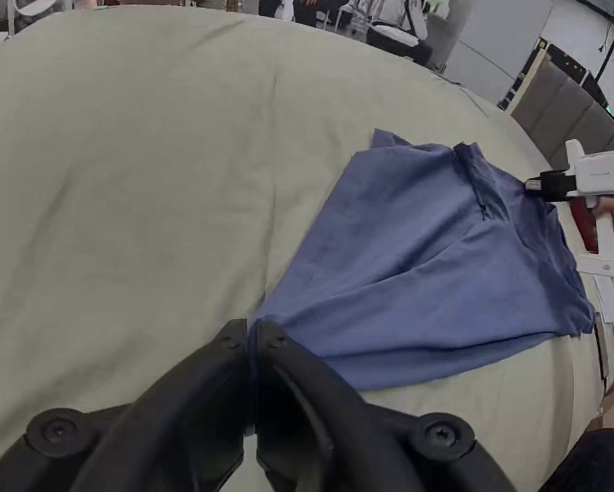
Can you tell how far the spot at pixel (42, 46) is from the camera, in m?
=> 0.27 meters.
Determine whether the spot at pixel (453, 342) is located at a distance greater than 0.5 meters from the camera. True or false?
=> False.
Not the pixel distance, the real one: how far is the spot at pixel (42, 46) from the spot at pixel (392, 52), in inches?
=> 114 inches.
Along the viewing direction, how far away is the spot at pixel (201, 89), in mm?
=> 312 millimeters.
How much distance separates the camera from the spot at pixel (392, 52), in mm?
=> 2242 millimeters.
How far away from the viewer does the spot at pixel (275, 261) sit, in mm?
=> 218 millimeters.
